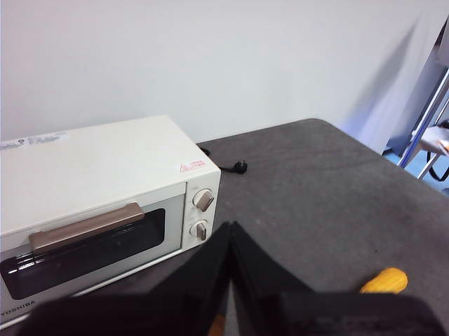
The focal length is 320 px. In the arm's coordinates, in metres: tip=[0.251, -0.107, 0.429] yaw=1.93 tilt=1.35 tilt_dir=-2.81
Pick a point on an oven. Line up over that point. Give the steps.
Oven: at (104, 189)
Going straight down, the gripper lands: below the picture
Offset right in the picture ≈ -0.152 m
Offset up in the picture ≈ 0.270 m
Picture right, in the arm's axes = (cos(yaw), sin(yaw)) = (cos(1.93), sin(1.93)) = (-0.352, 0.936)
Picture up, in the arm's axes = (-sin(yaw), cos(yaw)) = (-0.936, -0.352)
Move = offset right · picture right + offset up · picture up = -0.152 · (-0.352, 0.936) + 0.270 · (-0.936, -0.352) = (-0.199, -0.237) m
New position = tip + move = (0.251, -0.107) + (-0.199, -0.237) = (0.052, -0.344) m
Distance to move = √((-0.199)² + (-0.237)²) = 0.309 m
Lined up before moving (within 0.02 m)? 0.309 ≥ 0.02, so no
